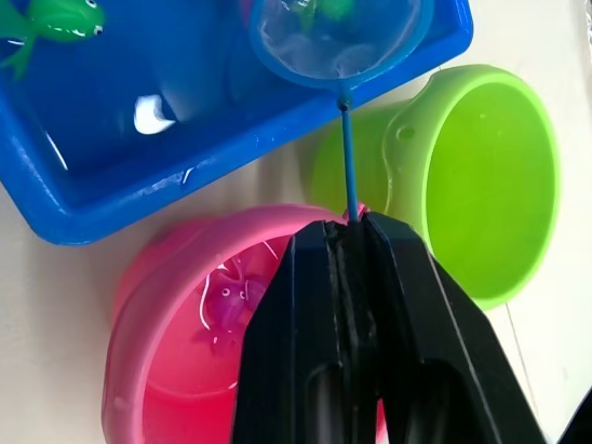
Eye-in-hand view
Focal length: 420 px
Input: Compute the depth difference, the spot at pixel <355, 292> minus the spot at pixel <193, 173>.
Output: -6.9 centimeters
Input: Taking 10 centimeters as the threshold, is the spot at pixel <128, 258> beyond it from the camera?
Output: Yes
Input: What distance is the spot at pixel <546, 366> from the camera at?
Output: 38.9 centimeters
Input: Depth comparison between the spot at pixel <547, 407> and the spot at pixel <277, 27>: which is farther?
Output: The spot at pixel <547, 407>
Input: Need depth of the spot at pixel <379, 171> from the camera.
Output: 17.1 centimeters
